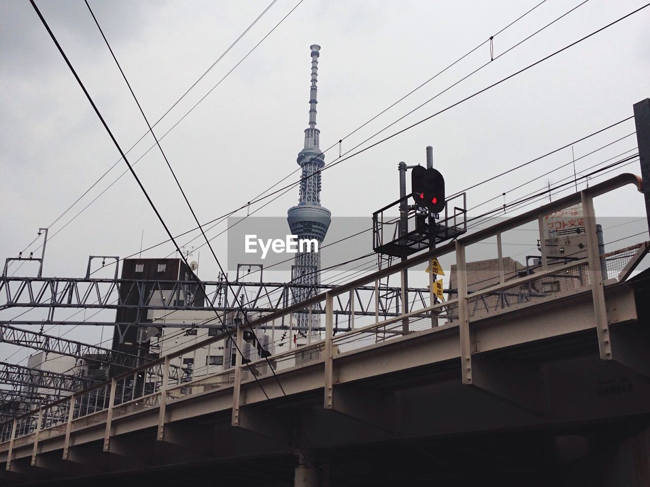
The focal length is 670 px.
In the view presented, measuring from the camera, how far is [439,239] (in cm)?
1805

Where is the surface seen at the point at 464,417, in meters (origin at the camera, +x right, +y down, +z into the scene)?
(2.57, 3.21, 12.31)

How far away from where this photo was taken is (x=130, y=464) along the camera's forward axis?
2305 centimetres

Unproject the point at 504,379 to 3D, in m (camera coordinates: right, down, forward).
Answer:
(2.84, 2.15, 10.56)

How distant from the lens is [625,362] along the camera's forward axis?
8.80 meters

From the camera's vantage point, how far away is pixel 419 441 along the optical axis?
13.6 meters

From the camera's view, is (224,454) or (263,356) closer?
(263,356)

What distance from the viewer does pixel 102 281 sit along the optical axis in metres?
37.6

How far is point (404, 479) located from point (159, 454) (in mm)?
7685

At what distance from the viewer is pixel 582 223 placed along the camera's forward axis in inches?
1508

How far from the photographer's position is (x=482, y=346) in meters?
10.2

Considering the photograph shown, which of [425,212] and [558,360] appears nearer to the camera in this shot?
[558,360]

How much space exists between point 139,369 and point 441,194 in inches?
416

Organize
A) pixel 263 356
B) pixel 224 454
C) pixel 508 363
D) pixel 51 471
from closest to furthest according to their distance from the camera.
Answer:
pixel 508 363 < pixel 263 356 < pixel 224 454 < pixel 51 471

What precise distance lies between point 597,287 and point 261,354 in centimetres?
845

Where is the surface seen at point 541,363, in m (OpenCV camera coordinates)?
(3.55, 1.97, 10.95)

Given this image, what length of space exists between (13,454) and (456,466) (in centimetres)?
2176

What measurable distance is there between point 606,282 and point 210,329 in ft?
188

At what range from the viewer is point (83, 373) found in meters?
78.9

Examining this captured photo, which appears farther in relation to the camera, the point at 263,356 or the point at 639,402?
the point at 263,356

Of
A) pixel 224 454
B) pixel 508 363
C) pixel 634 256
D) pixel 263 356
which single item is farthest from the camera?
pixel 224 454

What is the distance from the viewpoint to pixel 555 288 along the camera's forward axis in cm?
1786

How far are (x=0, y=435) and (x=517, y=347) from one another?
3453cm
